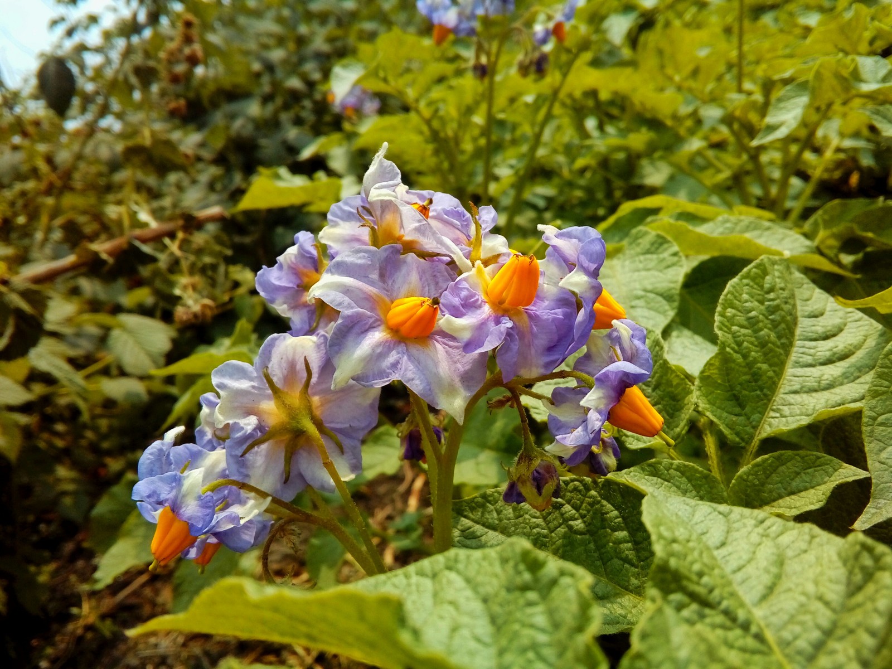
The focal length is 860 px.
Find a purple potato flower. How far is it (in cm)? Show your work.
Position in the image: (389, 337)
Edges: (337, 257), (464, 417)
Size in the image = sqrt((464 - 337)^2 + (417 - 257)^2) = 204 px
Physical size ≈ 4.0 cm
Distance = focal length * physical size / size in the image = 860 * 4.0 / 204 = 16.9 cm
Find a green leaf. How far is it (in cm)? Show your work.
Position in the image: (744, 241)
Edges: (649, 225), (851, 275)
Size in the image = sqrt((851 - 649)^2 + (275 - 225)^2) = 208 px
Physical size ≈ 5.7 cm
Distance = focal length * physical size / size in the image = 860 * 5.7 / 208 = 23.6 cm
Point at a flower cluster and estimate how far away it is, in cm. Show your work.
Position in the image: (412, 337)
Edges: (141, 462), (601, 287)
Size in the image = sqrt((601 - 141)^2 + (462 - 287)^2) = 492 px
Physical size ≈ 9.9 cm
Distance = focal length * physical size / size in the image = 860 * 9.9 / 492 = 17.3 cm
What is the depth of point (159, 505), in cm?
17.6
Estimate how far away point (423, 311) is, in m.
0.166
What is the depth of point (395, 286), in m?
0.172
